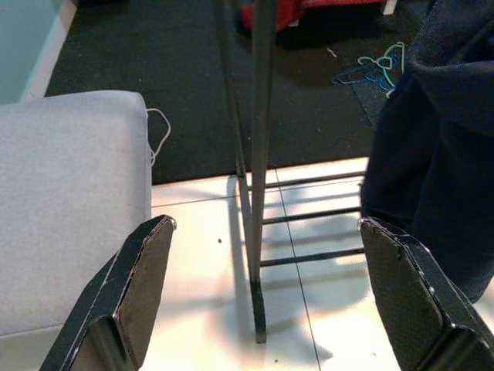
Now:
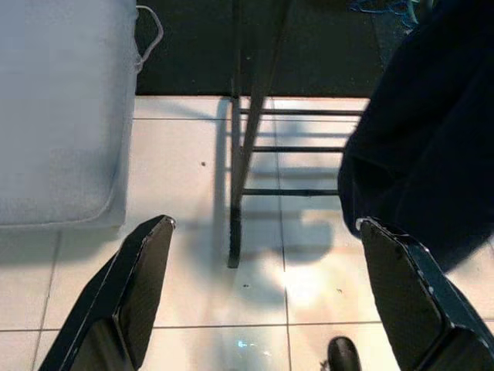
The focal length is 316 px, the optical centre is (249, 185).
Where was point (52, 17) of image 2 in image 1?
[81, 137]
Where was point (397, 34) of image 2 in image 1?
[379, 97]
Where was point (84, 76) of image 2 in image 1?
[110, 182]
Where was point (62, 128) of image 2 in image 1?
[94, 231]
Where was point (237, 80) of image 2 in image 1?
[241, 159]
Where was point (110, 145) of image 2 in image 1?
hidden
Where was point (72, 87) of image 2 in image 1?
[100, 193]
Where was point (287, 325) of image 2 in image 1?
out of view
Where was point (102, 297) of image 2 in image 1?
on the gripper
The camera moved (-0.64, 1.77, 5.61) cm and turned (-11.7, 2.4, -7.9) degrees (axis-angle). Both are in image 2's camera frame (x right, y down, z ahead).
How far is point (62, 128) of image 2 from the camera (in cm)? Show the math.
Same point in image 1: (94, 231)
Lens distortion: small
Without the rotation = (94, 231) rotated by (11.7, -2.4, 7.9) degrees = (77, 144)
Shift in y = 144 - 128 = 16 px
Pixels from centre = 144 - 185 = -41 px
Depth = (focal length * move down - pixels from centre * move ahead) / shift = (316 * 1.77 - (-41) * 5.61) / 16 = (559.32 - (-230.01)) / 16 = 789.33 / 16 = 49.3 cm
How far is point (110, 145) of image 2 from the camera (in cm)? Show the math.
Same point in image 1: hidden, so can't triangulate
Depth: about 51.7 cm
